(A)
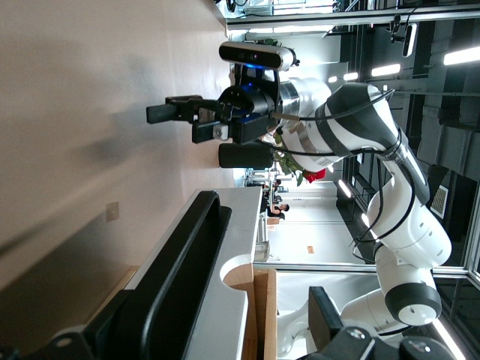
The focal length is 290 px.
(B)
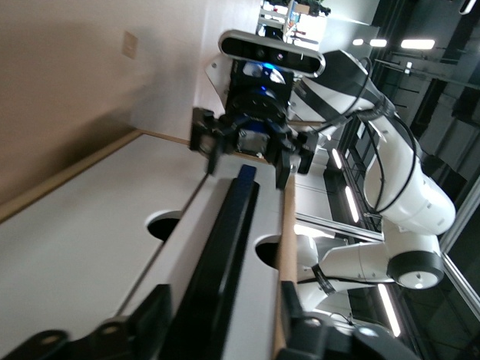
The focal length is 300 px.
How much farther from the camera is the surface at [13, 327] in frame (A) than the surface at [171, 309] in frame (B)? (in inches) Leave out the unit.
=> 2.8
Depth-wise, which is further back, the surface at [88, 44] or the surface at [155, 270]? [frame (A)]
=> surface at [88, 44]
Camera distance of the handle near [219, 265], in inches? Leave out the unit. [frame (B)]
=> 6.4
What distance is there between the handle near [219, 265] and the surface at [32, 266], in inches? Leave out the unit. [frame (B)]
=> 4.3
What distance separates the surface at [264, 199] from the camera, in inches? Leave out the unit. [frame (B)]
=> 11.2
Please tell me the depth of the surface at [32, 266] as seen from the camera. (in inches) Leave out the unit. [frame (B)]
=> 6.7
